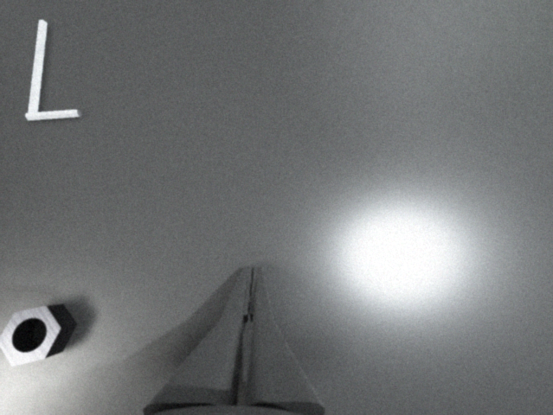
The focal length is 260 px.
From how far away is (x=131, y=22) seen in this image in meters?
0.158

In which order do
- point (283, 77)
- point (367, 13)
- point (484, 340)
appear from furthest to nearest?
point (367, 13)
point (283, 77)
point (484, 340)

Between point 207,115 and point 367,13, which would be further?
point 367,13

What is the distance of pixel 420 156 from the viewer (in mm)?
148

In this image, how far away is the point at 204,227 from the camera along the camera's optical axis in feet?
0.416

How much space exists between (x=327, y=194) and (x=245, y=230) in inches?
1.85

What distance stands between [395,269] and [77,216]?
6.16 inches

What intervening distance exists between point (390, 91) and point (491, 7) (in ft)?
0.384

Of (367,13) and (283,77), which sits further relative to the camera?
(367,13)

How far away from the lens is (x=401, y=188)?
0.141 m

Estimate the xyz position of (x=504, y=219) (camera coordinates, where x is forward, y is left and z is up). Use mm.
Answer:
(141, -125, -6)

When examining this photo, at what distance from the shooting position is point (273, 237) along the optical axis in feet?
0.421

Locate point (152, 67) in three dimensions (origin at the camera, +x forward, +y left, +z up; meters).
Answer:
(0.150, 0.072, 0.082)

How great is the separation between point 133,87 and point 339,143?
120 mm

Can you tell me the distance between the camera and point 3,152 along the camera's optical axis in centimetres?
12.9

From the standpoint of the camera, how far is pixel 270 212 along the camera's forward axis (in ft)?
0.432

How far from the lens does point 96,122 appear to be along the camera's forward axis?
0.138 metres
